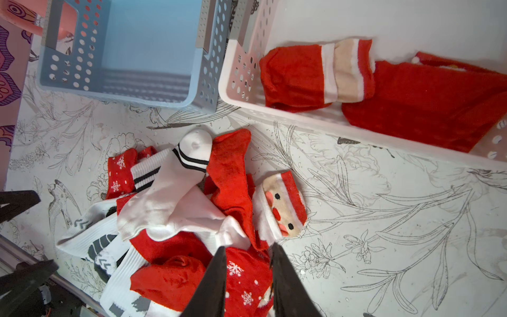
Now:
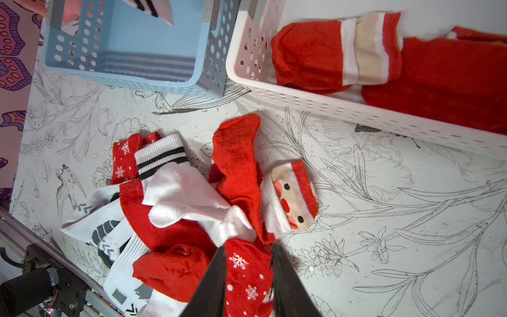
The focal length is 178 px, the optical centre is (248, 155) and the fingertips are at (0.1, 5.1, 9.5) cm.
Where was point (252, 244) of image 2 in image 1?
[246, 252]
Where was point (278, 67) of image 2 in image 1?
[266, 87]
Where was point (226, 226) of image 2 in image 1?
[221, 236]
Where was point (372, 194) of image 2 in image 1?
[354, 200]
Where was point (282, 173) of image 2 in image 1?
[273, 183]
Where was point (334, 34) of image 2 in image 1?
[316, 57]
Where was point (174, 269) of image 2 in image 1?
[173, 280]
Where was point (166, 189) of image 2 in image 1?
[163, 203]
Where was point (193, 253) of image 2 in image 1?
[191, 263]
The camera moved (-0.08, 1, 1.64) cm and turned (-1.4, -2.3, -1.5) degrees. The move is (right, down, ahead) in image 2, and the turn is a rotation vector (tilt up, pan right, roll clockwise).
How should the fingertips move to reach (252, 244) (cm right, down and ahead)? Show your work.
Match in image 1: (246, 252)
Lens distortion: small
Without the rotation = (246, 252) rotated by (1.4, 2.3, 1.5) degrees = (251, 246)
Shift in y = 246 - 244 = 2 px, too small to triangulate
Estimated depth ≈ 21.2 cm
Right of the camera ≈ 0.4 cm
Down from the camera ≈ 9.9 cm
Offset = (right, down, depth) - fingertips = (0.4, 9.9, 21.2) - (0.1, 5.1, 9.5) = (0.3, 4.8, 11.7) cm
If I closed now, would that point be between the fingertips? no
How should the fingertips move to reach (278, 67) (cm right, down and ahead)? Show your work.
Match in image 1: (266, 87)
Lens distortion: small
Without the rotation = (266, 87) rotated by (1.4, 2.3, 1.5) degrees = (275, 82)
Shift in y = 82 - 67 = 15 px
Pixels from centre = 82 - 155 = -73 px
Depth = (focal length × move down - pixels from centre × move ahead) / shift = (178 × 1 - (-73) × 1.64) / 15 = (178 - (-119.72)) / 15 = 297.72 / 15 = 19.8 cm
Right of the camera ≈ 3.3 cm
Down from the camera ≈ -9.1 cm
Offset = (right, down, depth) - fingertips = (3.3, -9.1, 19.8) - (0.1, 5.1, 9.5) = (3.2, -14.2, 10.3) cm
If I closed now, would that point be between the fingertips? no
